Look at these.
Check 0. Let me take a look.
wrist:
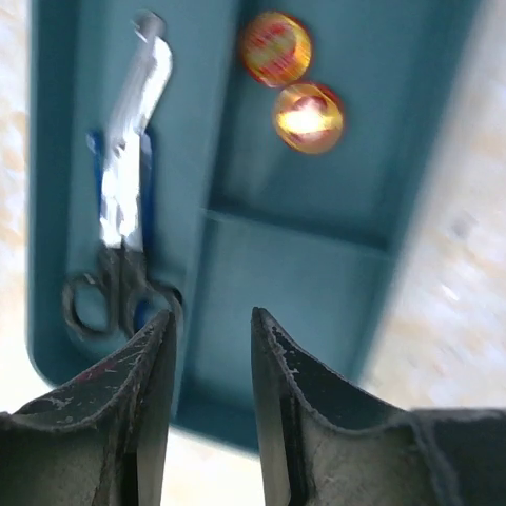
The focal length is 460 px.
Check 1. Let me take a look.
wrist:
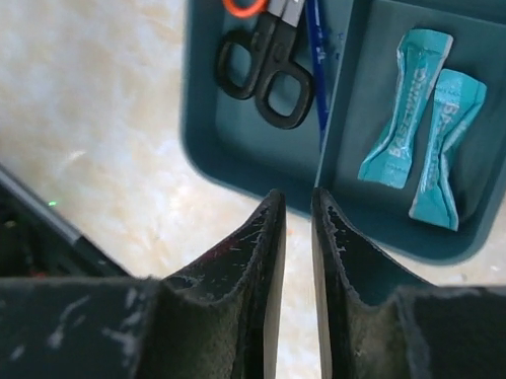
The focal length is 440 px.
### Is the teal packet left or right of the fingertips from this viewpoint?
right

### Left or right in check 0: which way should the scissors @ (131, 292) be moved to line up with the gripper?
right

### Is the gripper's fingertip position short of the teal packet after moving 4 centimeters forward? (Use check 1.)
Yep.

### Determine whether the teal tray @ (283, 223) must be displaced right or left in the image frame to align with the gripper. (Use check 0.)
left

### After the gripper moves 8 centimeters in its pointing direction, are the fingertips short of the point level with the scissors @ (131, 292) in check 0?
Nope.

